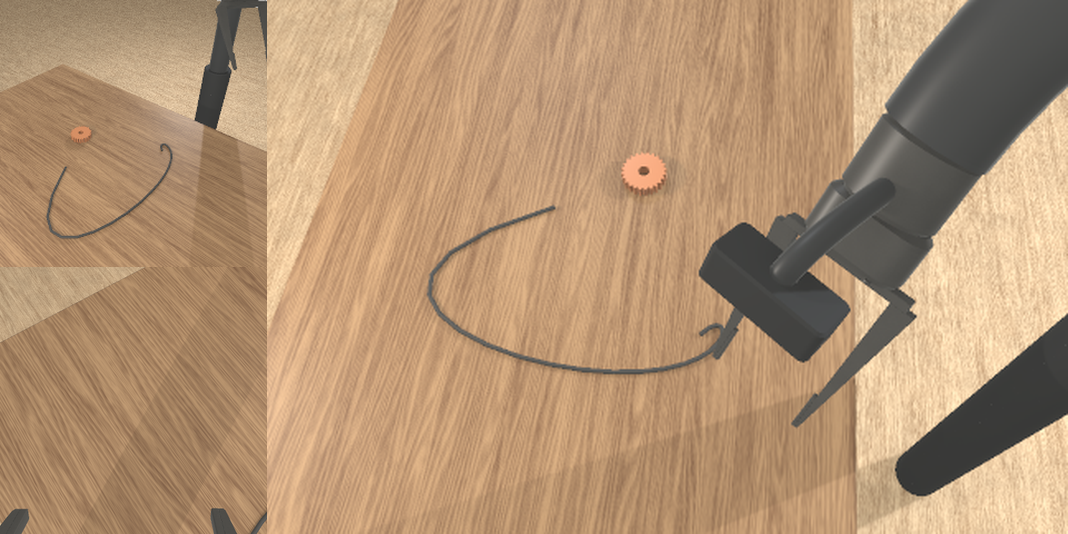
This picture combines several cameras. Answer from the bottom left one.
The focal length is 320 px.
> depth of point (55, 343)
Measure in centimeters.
40.3
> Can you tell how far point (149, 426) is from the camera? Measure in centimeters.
36.4
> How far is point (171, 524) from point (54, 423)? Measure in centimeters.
16.6
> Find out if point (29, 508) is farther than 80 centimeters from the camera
No.
